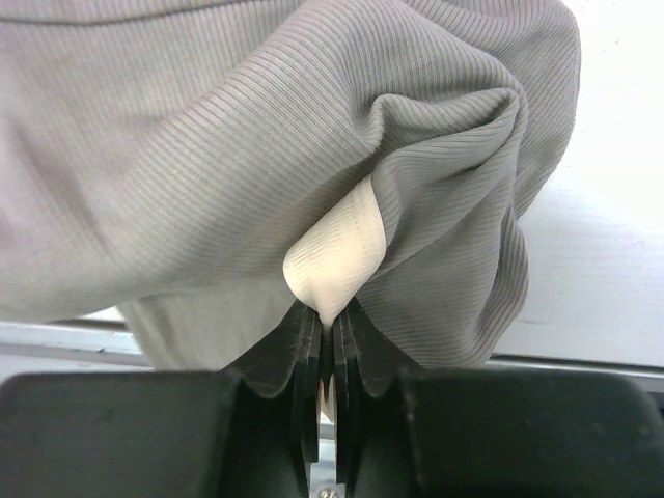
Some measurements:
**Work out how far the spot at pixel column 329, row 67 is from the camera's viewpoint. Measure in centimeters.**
Roughly 10 cm from the viewpoint.

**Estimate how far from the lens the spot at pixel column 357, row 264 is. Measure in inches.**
That's 5 in.

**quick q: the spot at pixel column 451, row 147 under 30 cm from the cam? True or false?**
true

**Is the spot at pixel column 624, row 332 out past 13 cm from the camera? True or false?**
true

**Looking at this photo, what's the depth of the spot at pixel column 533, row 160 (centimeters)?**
Around 14 cm.

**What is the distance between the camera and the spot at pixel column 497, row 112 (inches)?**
It's 5 in away.

